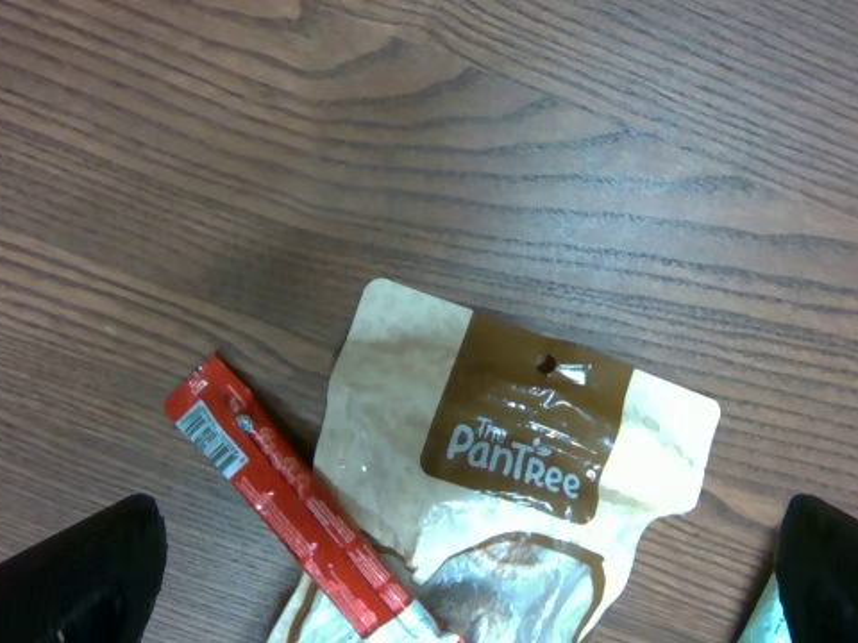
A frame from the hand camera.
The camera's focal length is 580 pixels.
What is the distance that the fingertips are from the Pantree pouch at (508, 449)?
Measured from the fingertips, the Pantree pouch at (508, 449) is 127 millimetres away.
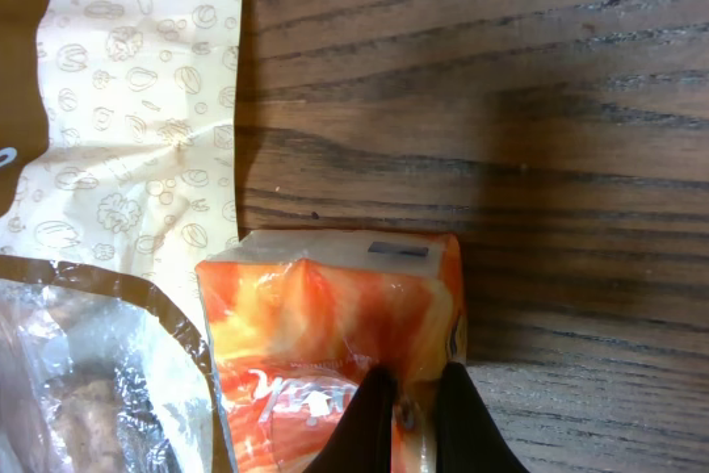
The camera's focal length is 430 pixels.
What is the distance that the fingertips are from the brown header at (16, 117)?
Measured from the fingertips, the brown header at (16, 117) is 107 millimetres away.
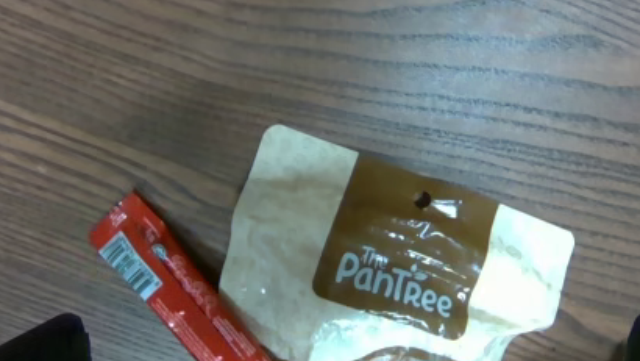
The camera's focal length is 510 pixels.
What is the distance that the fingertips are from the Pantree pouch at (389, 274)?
Measured from the fingertips, the Pantree pouch at (389, 274) is 127 millimetres away.
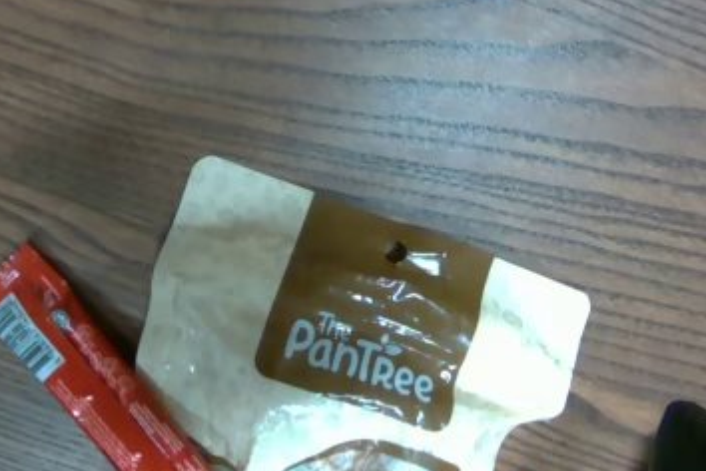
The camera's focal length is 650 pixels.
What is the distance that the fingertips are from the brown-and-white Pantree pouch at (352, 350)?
Measured from the fingertips, the brown-and-white Pantree pouch at (352, 350) is 127 millimetres away.
